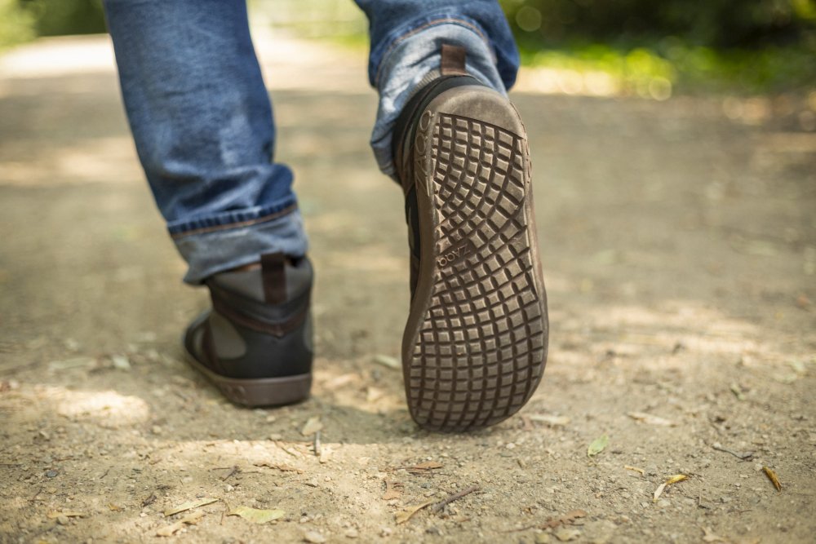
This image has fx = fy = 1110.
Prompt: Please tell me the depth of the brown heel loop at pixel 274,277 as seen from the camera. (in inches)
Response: 39

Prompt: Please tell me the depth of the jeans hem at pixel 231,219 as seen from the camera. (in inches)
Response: 38

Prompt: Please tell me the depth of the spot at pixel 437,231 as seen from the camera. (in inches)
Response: 34

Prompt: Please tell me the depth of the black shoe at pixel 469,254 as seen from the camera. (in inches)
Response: 35

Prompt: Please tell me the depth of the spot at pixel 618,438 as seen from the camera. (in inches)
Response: 37

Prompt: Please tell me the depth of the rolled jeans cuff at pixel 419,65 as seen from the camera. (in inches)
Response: 36

